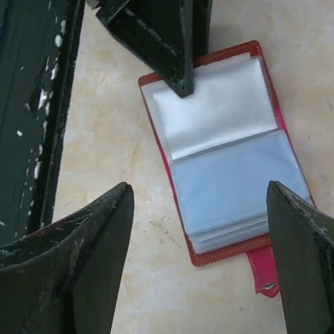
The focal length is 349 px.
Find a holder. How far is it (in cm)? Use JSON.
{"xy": [222, 149], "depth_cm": 27.5}
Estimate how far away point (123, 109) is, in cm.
30.7
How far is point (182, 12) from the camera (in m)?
0.228
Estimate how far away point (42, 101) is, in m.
0.315
